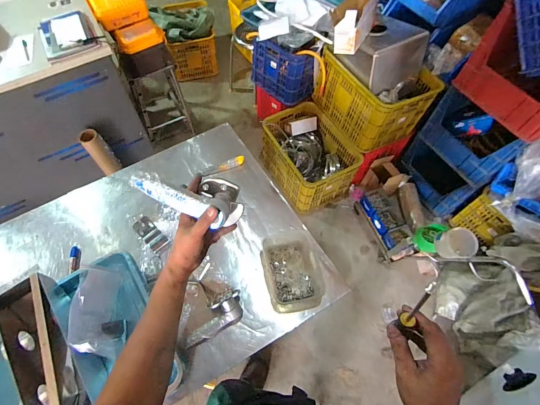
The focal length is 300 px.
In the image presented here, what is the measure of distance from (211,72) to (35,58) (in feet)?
4.238

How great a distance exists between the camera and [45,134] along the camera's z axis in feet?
4.524

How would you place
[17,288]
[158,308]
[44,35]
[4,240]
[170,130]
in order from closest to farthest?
[158,308]
[17,288]
[4,240]
[44,35]
[170,130]

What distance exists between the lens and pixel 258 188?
1.039 m

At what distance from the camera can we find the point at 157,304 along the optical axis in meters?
0.475

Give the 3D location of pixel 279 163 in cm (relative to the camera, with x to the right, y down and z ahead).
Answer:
(4.8, -22.5, 175.8)

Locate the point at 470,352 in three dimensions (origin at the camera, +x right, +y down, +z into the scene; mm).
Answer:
(909, 689, 1492)

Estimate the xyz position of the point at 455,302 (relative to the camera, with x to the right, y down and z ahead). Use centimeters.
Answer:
(84.8, 46.0, 149.6)

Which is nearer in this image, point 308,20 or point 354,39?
point 354,39

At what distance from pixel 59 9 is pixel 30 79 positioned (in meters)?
0.452

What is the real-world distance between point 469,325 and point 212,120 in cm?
182.2

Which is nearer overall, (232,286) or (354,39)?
(232,286)

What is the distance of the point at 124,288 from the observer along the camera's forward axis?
805 mm

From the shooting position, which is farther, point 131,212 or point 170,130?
point 170,130

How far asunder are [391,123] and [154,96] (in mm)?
1510

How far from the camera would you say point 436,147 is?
65.28 inches

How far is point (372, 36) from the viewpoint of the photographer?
1.482m

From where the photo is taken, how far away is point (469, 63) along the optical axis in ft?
4.471

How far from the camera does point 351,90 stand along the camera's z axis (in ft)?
5.050

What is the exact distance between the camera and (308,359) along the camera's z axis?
1.460 meters

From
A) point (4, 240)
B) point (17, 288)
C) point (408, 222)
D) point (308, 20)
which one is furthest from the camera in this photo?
point (408, 222)

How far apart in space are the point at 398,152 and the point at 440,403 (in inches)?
65.01

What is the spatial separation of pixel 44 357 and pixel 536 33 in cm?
172.4
